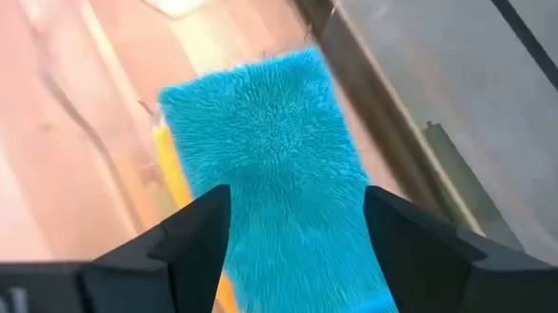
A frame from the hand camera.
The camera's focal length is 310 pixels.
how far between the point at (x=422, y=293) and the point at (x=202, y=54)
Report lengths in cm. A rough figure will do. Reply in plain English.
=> Straight-line distance, the point at (x=422, y=293) to the point at (x=202, y=54): 21 cm.
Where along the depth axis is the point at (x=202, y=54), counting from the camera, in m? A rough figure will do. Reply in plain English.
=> The point at (x=202, y=54) has a depth from the camera of 0.23 m.
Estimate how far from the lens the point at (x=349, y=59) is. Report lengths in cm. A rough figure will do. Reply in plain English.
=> Looking through the camera, the point at (x=349, y=59) is about 24 cm away.
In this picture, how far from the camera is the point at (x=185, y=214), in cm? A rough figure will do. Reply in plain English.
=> From the lens, the point at (x=185, y=214) is about 8 cm away.
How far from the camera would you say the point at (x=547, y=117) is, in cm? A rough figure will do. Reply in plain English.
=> In camera coordinates, the point at (x=547, y=117) has a depth of 25 cm.
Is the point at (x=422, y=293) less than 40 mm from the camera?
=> no
